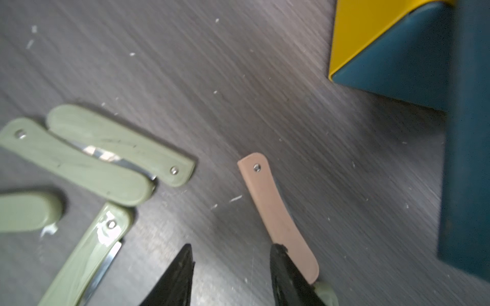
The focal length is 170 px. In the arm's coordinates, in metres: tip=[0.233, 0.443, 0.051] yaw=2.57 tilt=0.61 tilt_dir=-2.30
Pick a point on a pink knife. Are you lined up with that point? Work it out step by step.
Pink knife: at (270, 201)
Where the gripper would land, going straight down: (232, 233)
Gap right in the picture ~ 0.029 m
Gap up in the picture ~ 0.021 m
Picture right, in the arm's axes = (cos(yaw), sin(yaw)) = (cos(2.57), sin(2.57)) = (-0.841, 0.541)
Picture up, in the arm's axes = (-sin(yaw), cos(yaw)) = (-0.541, -0.841)
Move = gap right * picture right + gap up * picture up = 0.029 * (-0.841, 0.541) + 0.021 * (-0.541, -0.841) = (-0.036, -0.002) m
Target = tip + move = (0.233, 0.443) + (-0.036, -0.002) = (0.197, 0.441) m
Length of the move = sqrt((-0.036)**2 + (-0.002)**2) = 0.036 m
Lined up (within 0.02 m)? 0.036 >= 0.02, so no
